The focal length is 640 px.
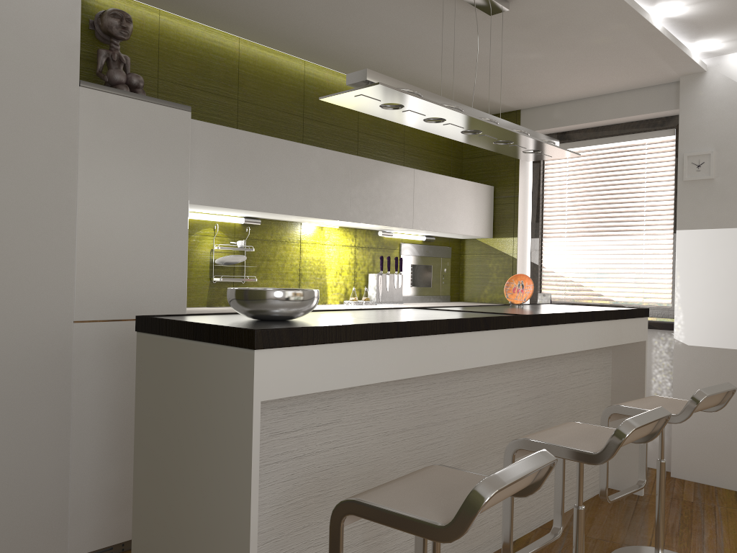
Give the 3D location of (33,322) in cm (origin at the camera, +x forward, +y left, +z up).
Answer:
(257, 135, -18)

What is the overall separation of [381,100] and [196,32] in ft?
5.39

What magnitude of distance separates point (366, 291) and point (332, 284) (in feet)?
0.83

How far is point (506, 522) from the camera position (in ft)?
7.34

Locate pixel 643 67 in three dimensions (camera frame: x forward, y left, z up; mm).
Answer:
(4087, -1763, 1339)

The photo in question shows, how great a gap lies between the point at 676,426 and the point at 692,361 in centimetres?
45

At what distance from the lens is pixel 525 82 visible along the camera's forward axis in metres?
4.46

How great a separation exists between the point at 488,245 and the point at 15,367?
3777 millimetres

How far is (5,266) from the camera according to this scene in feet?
8.18

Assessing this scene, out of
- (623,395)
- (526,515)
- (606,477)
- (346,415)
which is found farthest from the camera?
(623,395)

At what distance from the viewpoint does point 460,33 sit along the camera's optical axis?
3.60 meters

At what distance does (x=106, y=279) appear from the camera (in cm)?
279

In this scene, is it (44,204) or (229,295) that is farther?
(44,204)

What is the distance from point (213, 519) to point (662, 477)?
6.75 ft

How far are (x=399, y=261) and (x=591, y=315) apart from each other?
195 cm

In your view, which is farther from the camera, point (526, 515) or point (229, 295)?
point (526, 515)

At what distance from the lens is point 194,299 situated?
143 inches

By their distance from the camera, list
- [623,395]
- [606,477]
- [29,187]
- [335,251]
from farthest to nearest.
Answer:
1. [335,251]
2. [623,395]
3. [606,477]
4. [29,187]

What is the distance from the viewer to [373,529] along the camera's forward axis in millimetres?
2385

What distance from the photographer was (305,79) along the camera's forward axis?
166 inches

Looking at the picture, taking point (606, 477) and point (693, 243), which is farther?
point (693, 243)

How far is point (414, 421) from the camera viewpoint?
255cm

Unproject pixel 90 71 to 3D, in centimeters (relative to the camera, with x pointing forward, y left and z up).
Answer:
(319, 139, 102)
